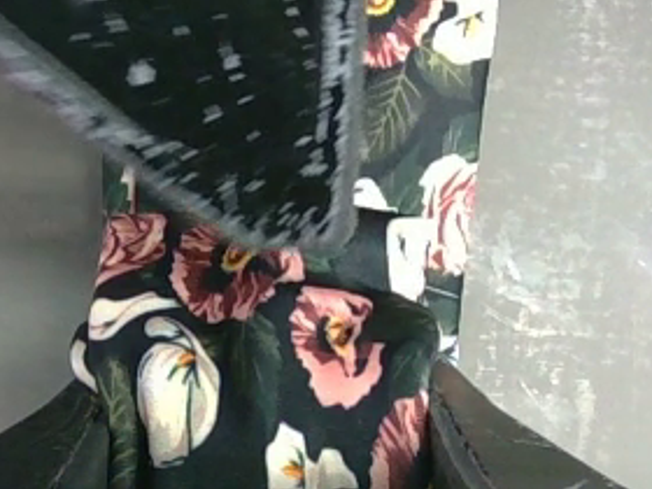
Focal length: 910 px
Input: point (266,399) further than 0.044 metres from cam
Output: Yes.
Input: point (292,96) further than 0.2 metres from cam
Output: No.
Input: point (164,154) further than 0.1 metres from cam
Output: No.
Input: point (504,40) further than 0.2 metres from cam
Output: No.
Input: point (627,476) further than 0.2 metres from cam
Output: No.
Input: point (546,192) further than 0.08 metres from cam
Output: Yes.
